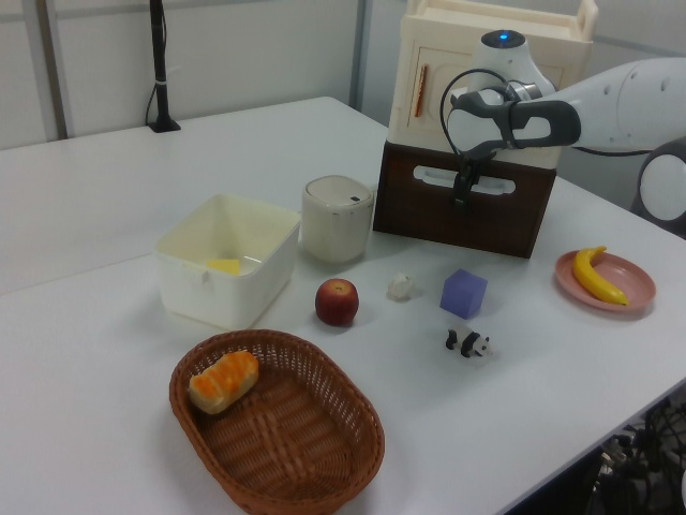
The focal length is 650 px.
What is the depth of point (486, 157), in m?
1.175
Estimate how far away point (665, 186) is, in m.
0.661
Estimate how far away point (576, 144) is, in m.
0.844
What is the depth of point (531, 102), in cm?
88.0
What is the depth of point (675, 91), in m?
0.712
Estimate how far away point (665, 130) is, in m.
0.735
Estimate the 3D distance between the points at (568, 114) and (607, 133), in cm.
5.3
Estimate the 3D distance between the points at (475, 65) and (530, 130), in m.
0.220
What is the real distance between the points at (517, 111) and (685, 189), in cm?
29.5
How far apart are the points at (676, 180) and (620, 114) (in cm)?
15.9
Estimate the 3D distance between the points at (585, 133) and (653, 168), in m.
0.160
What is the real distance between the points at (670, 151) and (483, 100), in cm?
35.2
